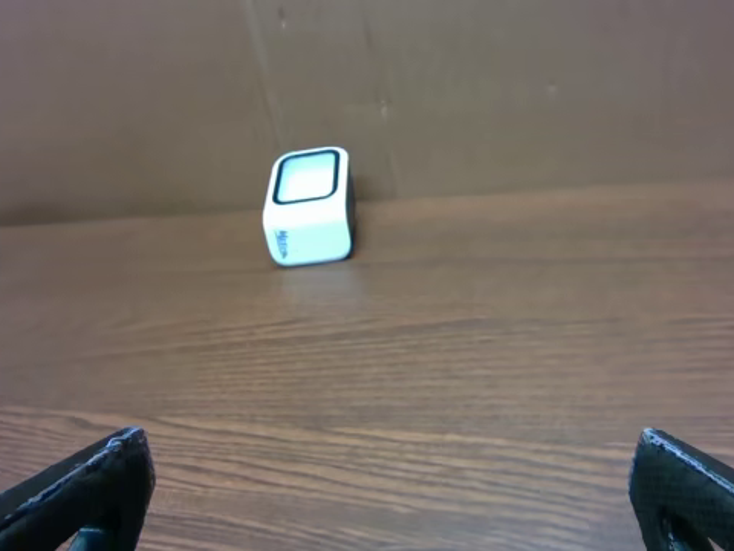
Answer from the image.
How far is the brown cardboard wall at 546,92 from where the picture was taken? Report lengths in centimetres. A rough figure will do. 54 centimetres
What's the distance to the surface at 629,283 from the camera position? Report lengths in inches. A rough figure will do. 16 inches
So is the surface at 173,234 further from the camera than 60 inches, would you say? no
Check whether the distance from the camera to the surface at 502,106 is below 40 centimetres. no
